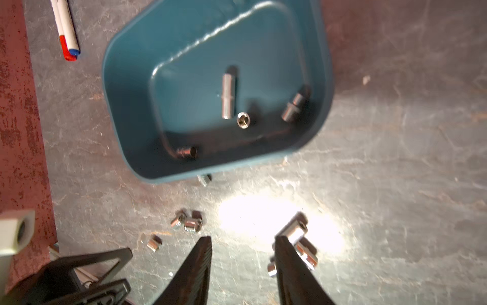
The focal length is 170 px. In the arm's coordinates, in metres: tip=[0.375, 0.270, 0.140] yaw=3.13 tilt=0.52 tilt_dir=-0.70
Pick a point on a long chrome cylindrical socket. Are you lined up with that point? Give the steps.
Long chrome cylindrical socket: pixel (229, 79)
Where the gripper would land: (282, 179)
Offset right in the picture ≈ -0.063 m
Offset up in the picture ≈ 0.110 m
Picture right, in the arm's axes = (cos(yaw), sin(yaw)) = (cos(3.13), sin(3.13)) = (-1.000, 0.012)
Picture up, in the arm's axes = (-sin(yaw), cos(yaw)) = (-0.012, -1.000)
Move = offset right * picture right + offset up * picture up = -0.063 * (-1.000, 0.012) + 0.110 * (-0.012, -1.000) = (0.062, -0.111) m
Target = tip + move = (0.375, 0.270) + (0.062, -0.111) = (0.437, 0.159) m
Length of the move = sqrt(0.062^2 + (-0.111)^2) = 0.127 m
Lined up (within 0.02 m)? 0.127 >= 0.02, so no
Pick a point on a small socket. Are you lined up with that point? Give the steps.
Small socket: pixel (242, 118)
Where the gripper would land: (282, 179)
Offset right in the picture ≈ -0.044 m
Offset up in the picture ≈ 0.069 m
Picture right, in the arm's axes = (cos(yaw), sin(yaw)) = (cos(3.13), sin(3.13)) = (-1.000, 0.012)
Picture up, in the arm's axes = (-sin(yaw), cos(yaw)) = (-0.012, -1.000)
Move = offset right * picture right + offset up * picture up = -0.044 * (-1.000, 0.012) + 0.069 * (-0.012, -1.000) = (0.043, -0.070) m
Target = tip + move = (0.375, 0.270) + (0.043, -0.070) = (0.418, 0.200) m
Length of the move = sqrt(0.043^2 + (-0.070)^2) = 0.082 m
Lined up (within 0.02 m)? 0.082 >= 0.02, so no
